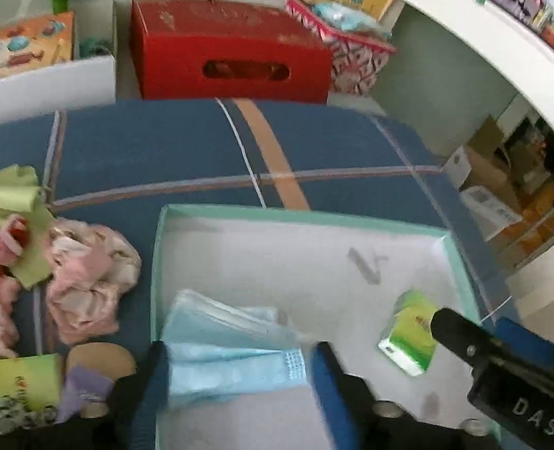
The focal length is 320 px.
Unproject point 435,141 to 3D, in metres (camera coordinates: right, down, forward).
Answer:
(0.762, -0.416, 1.366)

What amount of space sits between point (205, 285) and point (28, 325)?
137mm

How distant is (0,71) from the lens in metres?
0.289

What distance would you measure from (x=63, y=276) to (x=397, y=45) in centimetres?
105.1

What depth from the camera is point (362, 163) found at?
38.7 centimetres

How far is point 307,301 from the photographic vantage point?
0.248m

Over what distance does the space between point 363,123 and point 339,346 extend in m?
0.340

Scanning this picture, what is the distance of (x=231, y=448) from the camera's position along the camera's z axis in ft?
0.552

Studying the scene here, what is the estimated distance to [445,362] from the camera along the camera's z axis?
0.259 meters

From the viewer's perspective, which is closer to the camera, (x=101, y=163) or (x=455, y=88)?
(x=101, y=163)

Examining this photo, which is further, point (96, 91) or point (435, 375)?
point (96, 91)

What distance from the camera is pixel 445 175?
1.488 ft

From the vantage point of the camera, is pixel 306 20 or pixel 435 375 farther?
pixel 306 20

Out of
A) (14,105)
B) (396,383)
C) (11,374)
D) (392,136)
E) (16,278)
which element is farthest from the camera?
(392,136)

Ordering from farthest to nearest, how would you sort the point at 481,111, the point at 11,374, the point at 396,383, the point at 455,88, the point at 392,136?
1. the point at 481,111
2. the point at 455,88
3. the point at 392,136
4. the point at 396,383
5. the point at 11,374

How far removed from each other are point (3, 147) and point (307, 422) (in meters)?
0.394

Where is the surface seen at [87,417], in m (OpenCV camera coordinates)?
(-0.049, 0.050, 0.062)

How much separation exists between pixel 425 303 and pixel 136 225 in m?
0.256

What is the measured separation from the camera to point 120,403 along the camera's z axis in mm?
70

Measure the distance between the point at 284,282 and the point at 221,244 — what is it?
0.192ft

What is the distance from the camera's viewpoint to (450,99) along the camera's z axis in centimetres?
114.7

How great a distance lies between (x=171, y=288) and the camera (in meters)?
0.216

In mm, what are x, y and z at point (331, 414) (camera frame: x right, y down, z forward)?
(18, 57, 84)
